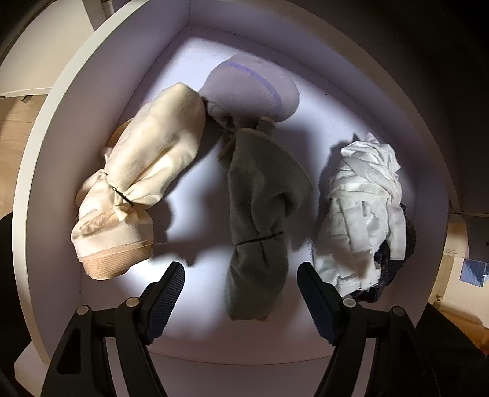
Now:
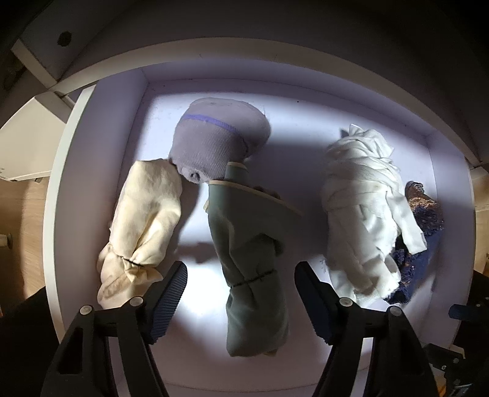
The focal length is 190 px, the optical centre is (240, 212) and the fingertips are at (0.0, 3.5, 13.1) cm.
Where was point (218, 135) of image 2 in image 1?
[260, 90]
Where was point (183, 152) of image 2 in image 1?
[221, 92]
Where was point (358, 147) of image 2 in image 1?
[374, 154]
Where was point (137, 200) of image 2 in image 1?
[163, 125]
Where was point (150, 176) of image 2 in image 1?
[186, 105]
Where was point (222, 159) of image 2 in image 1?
[257, 113]
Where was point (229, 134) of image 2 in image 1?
[269, 94]
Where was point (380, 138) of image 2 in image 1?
[393, 154]
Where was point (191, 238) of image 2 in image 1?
[190, 187]
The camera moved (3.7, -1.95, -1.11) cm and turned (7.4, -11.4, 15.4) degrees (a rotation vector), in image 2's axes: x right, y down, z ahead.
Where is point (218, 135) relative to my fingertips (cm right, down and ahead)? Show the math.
Match in image 1: (260, 90)
Lens distortion: significant, but it mostly cancels in the depth
Without the rotation = (260, 90) rotated by (-7.4, 11.4, -15.4) degrees = (267, 114)
Shift in x = 267 - 218 = 49 px
Pixels from centre = 267 - 240 = 27 px
Depth = (focal length * move right - pixels from centre * move ahead) / shift = (190 * 3.7 - 27 * (-1.11)) / 49 = (703 - (-29.97)) / 49 = 732.97 / 49 = 15.0 cm
Right of the camera ≈ -1.9 cm
Down from the camera ≈ -6.5 cm
From the fingertips = (right, down, depth) - fingertips = (-1.9, -6.5, 15.0) - (0.0, 3.5, 13.1) = (-1.9, -10.0, 1.9) cm
Between the fingers? no
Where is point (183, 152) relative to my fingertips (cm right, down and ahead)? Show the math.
Match in image 1: (221, 92)
Lens distortion: significant, but it mostly cancels in the depth
Without the rotation = (221, 92) rotated by (-7.4, 11.4, -15.4) degrees = (233, 129)
Shift in x = 233 - 183 = 50 px
Pixels from centre = 233 - 240 = -7 px
Depth = (focal length * move right - pixels from centre * move ahead) / shift = (190 * 3.7 - (-7) * (-1.11)) / 50 = (703 - 7.77) / 50 = 695.23 / 50 = 13.9 cm
Right of the camera ≈ -4.5 cm
Down from the camera ≈ -4.7 cm
From the fingertips = (right, down, depth) - fingertips = (-4.5, -4.7, 13.9) - (0.0, 3.5, 13.1) = (-4.5, -8.2, 0.8) cm
Between the fingers? no
